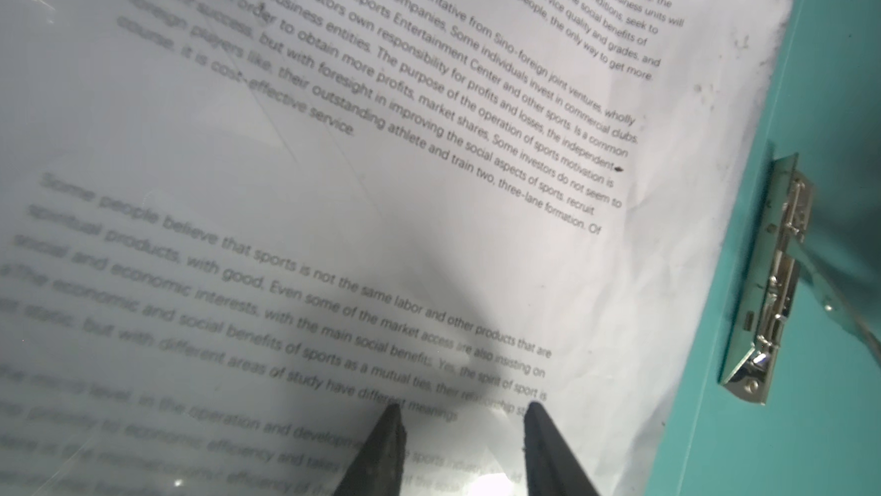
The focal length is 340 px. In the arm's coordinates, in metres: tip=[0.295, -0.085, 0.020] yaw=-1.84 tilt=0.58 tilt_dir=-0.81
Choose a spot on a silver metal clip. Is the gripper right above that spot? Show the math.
Silver metal clip: at (779, 262)
Spot straight below the gripper: (450, 410)
Gap right in the picture ≈ 0.143 m
Gap up in the picture ≈ 0.038 m
Picture right, in the arm's axes = (cos(yaw), sin(yaw)) = (cos(-1.84), sin(-1.84)) = (-0.266, -0.964)
Picture up, in the arm's axes = (-sin(yaw), cos(yaw)) = (0.964, -0.266)
Move = gap right × picture right + gap up × picture up = 0.143 × (-0.266, -0.964) + 0.038 × (0.964, -0.266) = (-0.001, -0.148) m
Target = tip + move = (0.295, -0.085) + (-0.001, -0.148) = (0.294, -0.233) m
Distance to move = √((-0.001)² + (-0.148)²) = 0.148 m
Lined up (within 0.02 m)? 0.148 ≥ 0.02, so no
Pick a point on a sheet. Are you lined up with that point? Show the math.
Sheet: at (363, 169)
Spot straight below the gripper: (450, 410)
Gap right in the picture ≈ -0.026 m
Gap up in the picture ≈ 0.067 m
Picture right, in the arm's axes = (cos(yaw), sin(yaw)) = (cos(-1.84), sin(-1.84)) = (-0.266, -0.964)
Picture up, in the arm's axes = (-sin(yaw), cos(yaw)) = (0.964, -0.266)
Move = gap right × picture right + gap up × picture up = -0.026 × (-0.266, -0.964) + 0.067 × (0.964, -0.266) = (0.072, 0.007) m
Target = tip + move = (0.295, -0.085) + (0.072, 0.007) = (0.367, -0.078) m
Distance to move = √(0.072² + 0.007²) = 0.072 m
Lined up (within 0.02 m)? 0.072 ≥ 0.02, so no
